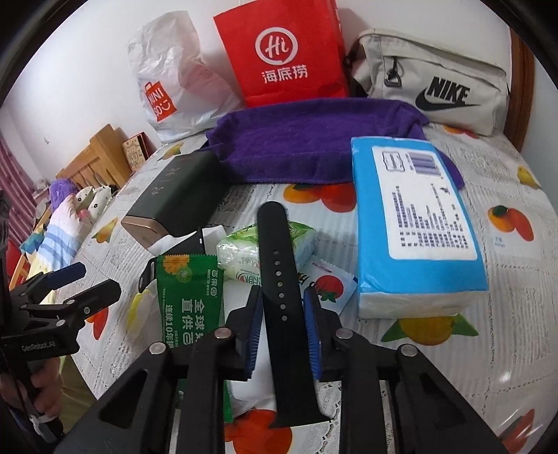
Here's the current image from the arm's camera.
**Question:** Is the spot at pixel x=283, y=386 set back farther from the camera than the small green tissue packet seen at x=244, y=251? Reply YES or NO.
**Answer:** NO

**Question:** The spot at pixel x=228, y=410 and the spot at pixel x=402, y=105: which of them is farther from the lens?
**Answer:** The spot at pixel x=402, y=105

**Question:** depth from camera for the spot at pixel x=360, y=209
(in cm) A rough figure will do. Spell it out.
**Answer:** Fourteen centimetres

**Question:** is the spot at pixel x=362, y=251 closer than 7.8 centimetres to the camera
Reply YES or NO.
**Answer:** NO

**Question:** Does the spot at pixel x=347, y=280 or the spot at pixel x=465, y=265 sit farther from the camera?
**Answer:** The spot at pixel x=347, y=280

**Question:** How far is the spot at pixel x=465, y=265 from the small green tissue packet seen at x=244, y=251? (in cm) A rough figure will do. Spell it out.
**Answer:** Fourteen centimetres

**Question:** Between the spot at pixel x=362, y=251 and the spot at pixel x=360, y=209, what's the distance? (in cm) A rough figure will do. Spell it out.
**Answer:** Three centimetres

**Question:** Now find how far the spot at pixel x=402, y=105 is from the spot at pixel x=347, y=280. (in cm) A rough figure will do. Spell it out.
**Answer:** Thirty-two centimetres

